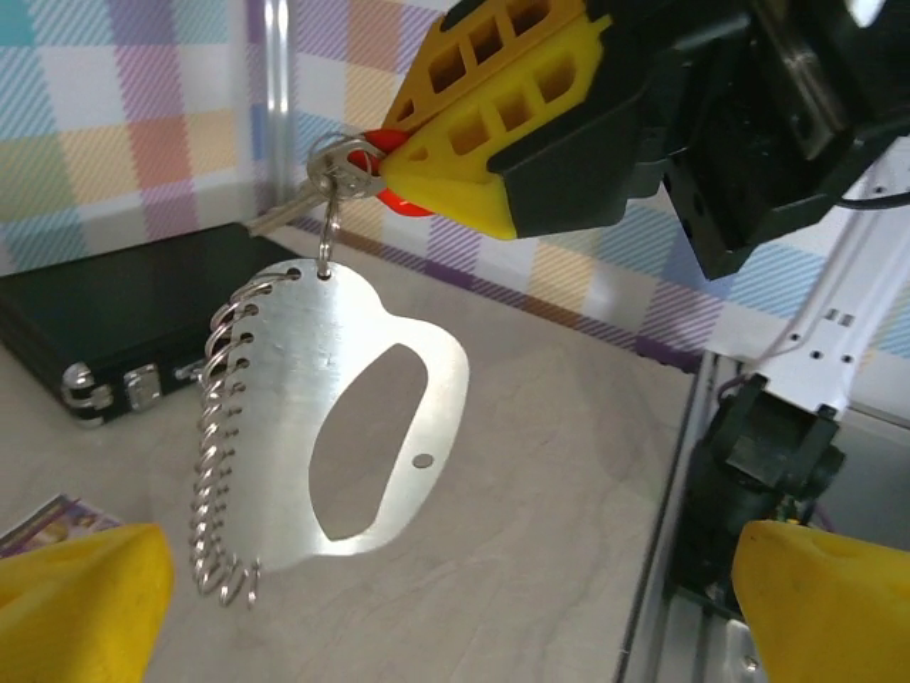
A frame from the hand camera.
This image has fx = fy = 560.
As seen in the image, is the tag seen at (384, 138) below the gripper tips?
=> no
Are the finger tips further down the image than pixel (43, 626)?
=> no
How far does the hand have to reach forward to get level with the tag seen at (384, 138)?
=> 0.084 m
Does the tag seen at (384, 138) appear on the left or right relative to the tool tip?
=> left
